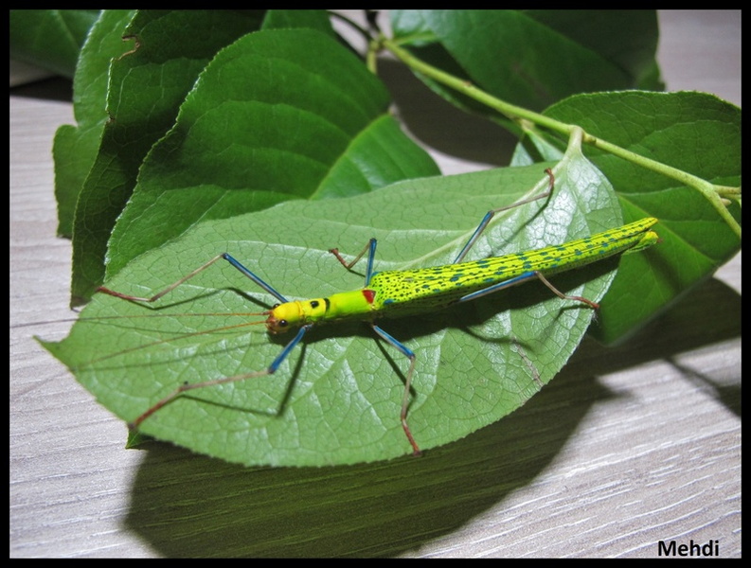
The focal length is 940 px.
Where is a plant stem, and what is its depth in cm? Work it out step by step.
Location: (566, 130)
Edges: (379, 42), (740, 226)
Span in the image = √((740 - 379)² + (226 - 42)²) = 405 px
Actual span ≈ 7.3 cm
Depth = focal length · actual span / span in the image = 940 · 7.3 / 405 = 16.9 cm
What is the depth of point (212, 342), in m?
0.13
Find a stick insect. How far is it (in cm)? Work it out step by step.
Location: (412, 294)
Edges: (132, 423), (654, 234)
Span in the image = √((654 - 132)² + (423 - 234)²) = 555 px
Actual span ≈ 8.5 cm
Depth = focal length · actual span / span in the image = 940 · 8.5 / 555 = 14.4 cm
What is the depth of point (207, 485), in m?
0.14
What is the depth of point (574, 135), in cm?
15.9
